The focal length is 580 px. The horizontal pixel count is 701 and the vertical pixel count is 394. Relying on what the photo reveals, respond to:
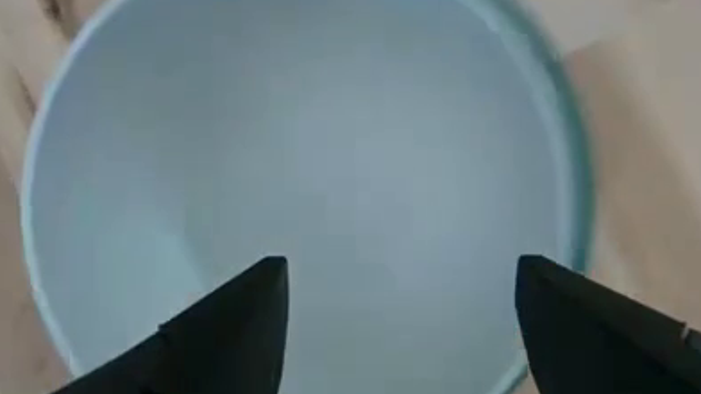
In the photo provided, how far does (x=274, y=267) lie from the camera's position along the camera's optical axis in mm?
98

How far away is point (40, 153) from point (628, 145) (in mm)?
223

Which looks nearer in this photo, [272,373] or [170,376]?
[170,376]

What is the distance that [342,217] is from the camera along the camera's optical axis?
0.228 m

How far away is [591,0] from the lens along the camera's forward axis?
9.71 inches

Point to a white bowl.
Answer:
(304, 203)

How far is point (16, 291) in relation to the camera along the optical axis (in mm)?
248

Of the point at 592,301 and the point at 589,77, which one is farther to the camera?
the point at 589,77

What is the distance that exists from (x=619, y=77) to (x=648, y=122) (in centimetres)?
2.3

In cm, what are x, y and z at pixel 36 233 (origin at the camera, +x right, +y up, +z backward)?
(-8.9, -1.0, -16.4)

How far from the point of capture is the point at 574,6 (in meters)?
0.247

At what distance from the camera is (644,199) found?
0.808 feet

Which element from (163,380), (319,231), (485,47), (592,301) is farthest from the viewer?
(319,231)

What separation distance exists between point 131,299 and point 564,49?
0.650ft

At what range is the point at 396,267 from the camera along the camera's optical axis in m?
0.226

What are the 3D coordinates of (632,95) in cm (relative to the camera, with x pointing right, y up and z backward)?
(12.1, 4.3, -24.6)

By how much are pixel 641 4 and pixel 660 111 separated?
4.7 centimetres

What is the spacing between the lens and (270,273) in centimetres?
9.6
